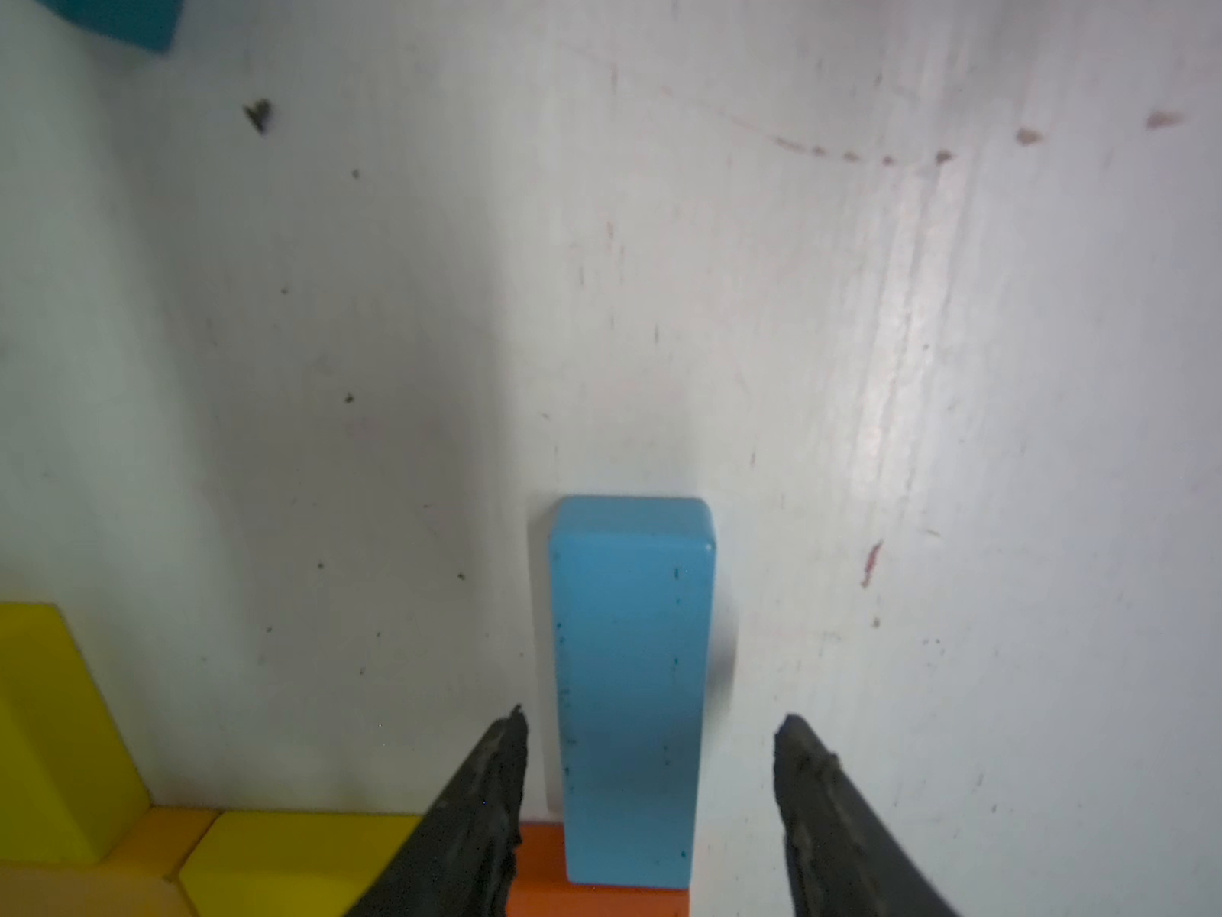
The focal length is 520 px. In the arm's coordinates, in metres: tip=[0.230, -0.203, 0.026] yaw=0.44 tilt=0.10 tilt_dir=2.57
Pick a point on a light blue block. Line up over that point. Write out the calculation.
Light blue block: pixel (632, 691)
Spot straight below the gripper: (653, 715)
Gap right in the picture: about -0.004 m
Gap up in the picture: about 0.006 m
Picture right, in the arm's axes = (cos(yaw), sin(yaw)) = (cos(0.44), sin(0.44)) = (0.905, 0.426)
Picture up, in the arm's axes = (-sin(yaw), cos(yaw)) = (-0.426, 0.905)
Move = gap right * picture right + gap up * picture up = -0.004 * (0.905, 0.426) + 0.006 * (-0.426, 0.905) = (-0.006, 0.004) m
New position = tip + move = (0.230, -0.203) + (-0.006, 0.004) = (0.224, -0.199) m
Distance to move = sqrt((-0.006)^2 + 0.004^2) = 0.007 m
Already lined up (within 0.02 m)? 0.007 < 0.02, so yes
